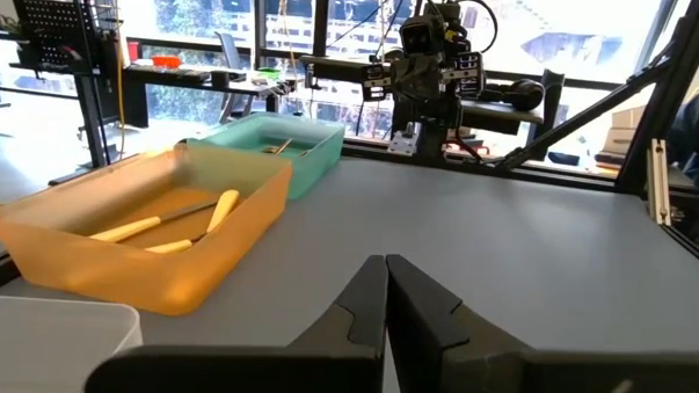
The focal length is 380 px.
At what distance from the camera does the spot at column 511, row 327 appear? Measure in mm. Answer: The spot at column 511, row 327 sits 332 mm from the camera.
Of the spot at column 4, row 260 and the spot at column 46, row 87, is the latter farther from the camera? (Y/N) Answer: Y.
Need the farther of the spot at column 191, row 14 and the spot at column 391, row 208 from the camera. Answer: Of the spot at column 191, row 14 and the spot at column 391, row 208, the one farther from the camera is the spot at column 191, row 14.
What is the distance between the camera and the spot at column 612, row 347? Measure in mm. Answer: From where the picture was taken, the spot at column 612, row 347 is about 318 mm away.
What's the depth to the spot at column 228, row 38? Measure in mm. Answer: Seen from the camera, the spot at column 228, row 38 lies at a depth of 2899 mm.
